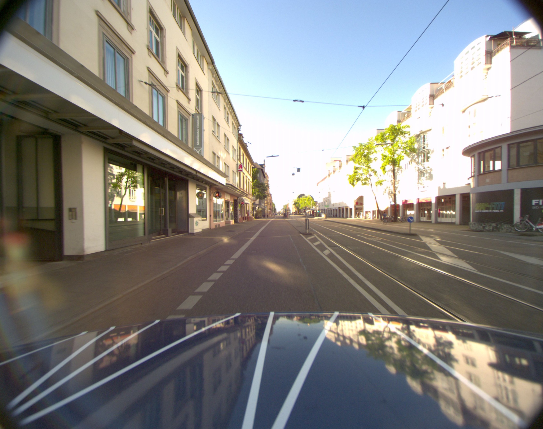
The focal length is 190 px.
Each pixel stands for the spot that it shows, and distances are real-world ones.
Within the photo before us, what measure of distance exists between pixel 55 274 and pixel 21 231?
6.37ft

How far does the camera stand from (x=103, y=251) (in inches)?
237

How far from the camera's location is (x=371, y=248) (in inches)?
347

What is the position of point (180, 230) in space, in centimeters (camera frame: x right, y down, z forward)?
(-558, 85, 1155)

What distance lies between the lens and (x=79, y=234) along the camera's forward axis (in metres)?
5.40

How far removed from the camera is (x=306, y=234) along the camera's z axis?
43.3ft

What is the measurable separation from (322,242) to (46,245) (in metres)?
10.6

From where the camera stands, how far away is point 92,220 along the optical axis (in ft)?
18.8

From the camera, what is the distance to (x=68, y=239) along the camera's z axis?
5.40 meters

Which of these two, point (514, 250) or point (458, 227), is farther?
point (458, 227)

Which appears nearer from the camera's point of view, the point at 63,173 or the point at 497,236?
the point at 63,173

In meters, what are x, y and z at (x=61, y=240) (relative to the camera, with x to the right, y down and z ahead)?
(-5.96, 0.67, 5.38)

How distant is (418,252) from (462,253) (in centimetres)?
151

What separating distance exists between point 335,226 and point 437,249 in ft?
48.4

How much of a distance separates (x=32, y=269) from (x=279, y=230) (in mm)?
13916

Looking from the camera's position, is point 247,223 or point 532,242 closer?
point 532,242

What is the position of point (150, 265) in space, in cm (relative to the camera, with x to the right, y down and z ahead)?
(-379, 152, 591)

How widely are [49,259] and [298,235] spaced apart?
38.0ft

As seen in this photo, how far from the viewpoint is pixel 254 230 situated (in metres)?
16.8

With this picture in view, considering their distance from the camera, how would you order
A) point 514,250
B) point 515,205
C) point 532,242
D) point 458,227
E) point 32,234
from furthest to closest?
point 458,227, point 515,205, point 532,242, point 514,250, point 32,234

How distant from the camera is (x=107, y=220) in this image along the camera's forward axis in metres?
6.07

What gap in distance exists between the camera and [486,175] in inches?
554

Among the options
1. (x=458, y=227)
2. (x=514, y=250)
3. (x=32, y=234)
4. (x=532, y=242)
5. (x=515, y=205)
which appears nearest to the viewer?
(x=32, y=234)
